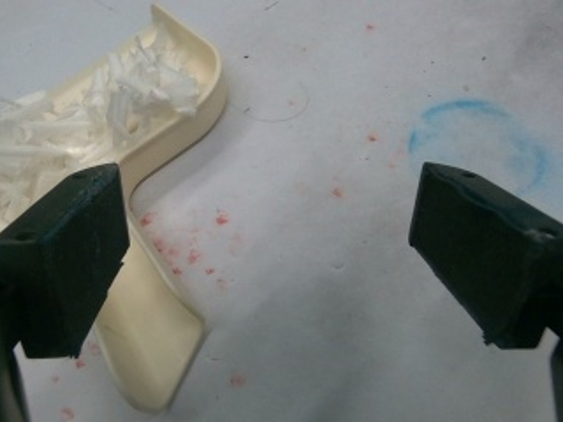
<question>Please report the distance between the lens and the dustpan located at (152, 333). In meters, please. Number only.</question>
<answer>0.128</answer>
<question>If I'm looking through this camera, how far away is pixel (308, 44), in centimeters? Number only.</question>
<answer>19.5</answer>
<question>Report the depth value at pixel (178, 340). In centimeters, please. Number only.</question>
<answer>12.6</answer>
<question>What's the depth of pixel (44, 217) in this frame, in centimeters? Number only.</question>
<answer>7.1</answer>
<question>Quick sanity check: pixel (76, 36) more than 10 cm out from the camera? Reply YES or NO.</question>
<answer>YES</answer>
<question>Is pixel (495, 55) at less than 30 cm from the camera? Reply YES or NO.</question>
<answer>YES</answer>
